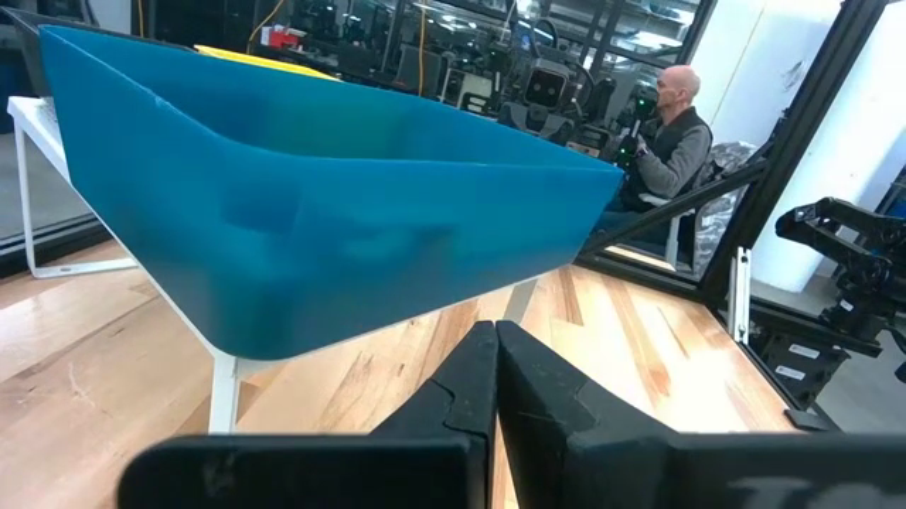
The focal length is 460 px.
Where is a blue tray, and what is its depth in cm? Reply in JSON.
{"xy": [322, 205], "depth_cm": 11.9}
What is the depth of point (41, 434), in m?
0.244
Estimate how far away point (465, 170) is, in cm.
15.1
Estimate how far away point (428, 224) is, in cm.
15.5
